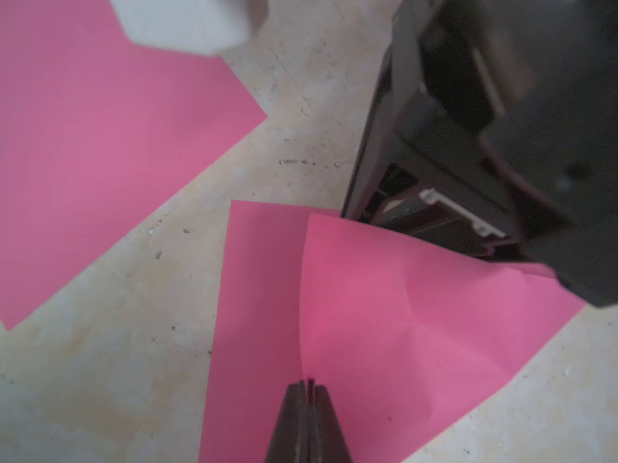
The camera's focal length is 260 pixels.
What is the direct line distance between the surface at column 276, row 171 and the surface at column 160, row 441?
[1] 0.23 m
[2] 0.14 m
2
Is the surface at column 160, row 441 further away from the camera than the surface at column 310, row 341?
[1] Yes
[2] No
1
Please compute the straight-line distance between the surface at column 310, row 341 and the surface at column 258, row 173.
[1] 0.05 m
[2] 0.09 m
[3] 0.03 m
[4] 0.02 m
2
Work out how far the surface at column 157, row 423 is from the surface at column 586, row 351.
[1] 0.06 m
[2] 0.14 m
[3] 0.22 m
[4] 0.09 m
3
Please report the distance between the lens and the surface at column 276, row 171.
[1] 0.15 m
[2] 0.09 m
1
